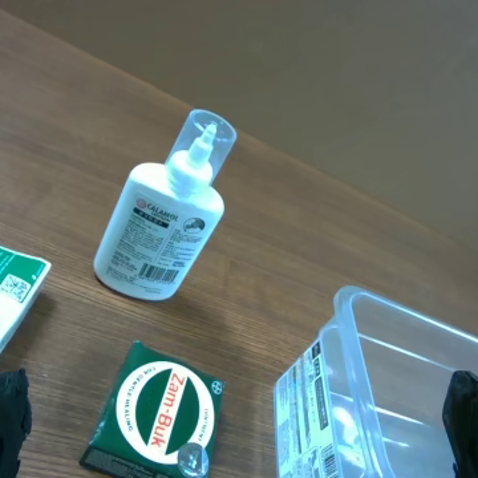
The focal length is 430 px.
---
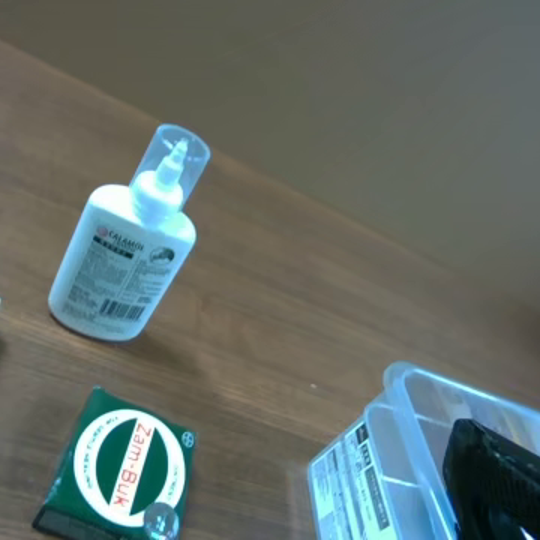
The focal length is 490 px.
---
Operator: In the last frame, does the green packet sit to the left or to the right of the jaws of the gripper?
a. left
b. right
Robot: a
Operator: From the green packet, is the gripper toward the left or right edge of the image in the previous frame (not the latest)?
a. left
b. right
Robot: b
